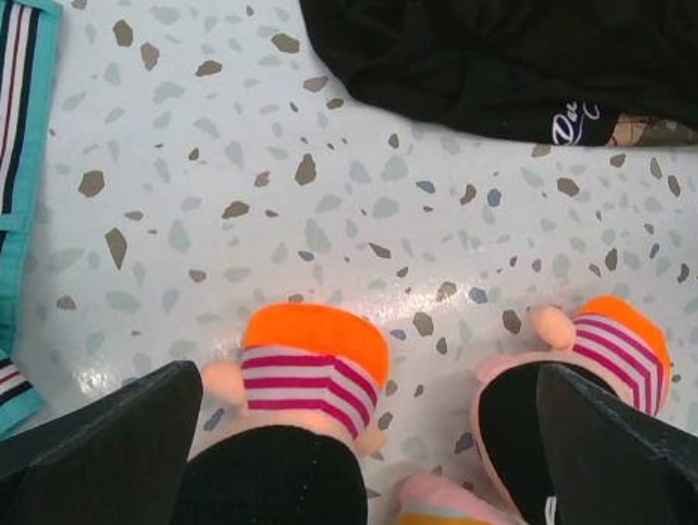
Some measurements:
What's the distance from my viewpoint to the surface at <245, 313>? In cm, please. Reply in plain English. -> The surface at <245, 313> sits 39.1 centimetres from the camera.
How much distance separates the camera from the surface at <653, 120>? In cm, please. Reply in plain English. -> The surface at <653, 120> sits 48.9 centimetres from the camera.
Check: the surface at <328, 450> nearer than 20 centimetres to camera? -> nope
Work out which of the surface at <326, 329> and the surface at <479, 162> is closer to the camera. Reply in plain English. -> When the surface at <326, 329> and the surface at <479, 162> are compared by distance to the camera, the closer is the surface at <326, 329>.
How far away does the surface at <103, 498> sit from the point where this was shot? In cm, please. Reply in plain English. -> From where the picture was taken, the surface at <103, 498> is about 10.0 centimetres away.
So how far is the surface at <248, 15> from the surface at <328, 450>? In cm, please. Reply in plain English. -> Between the surface at <248, 15> and the surface at <328, 450>, the distance is 32.3 centimetres.
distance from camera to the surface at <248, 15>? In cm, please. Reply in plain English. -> The camera sees the surface at <248, 15> at a depth of 44.7 centimetres.
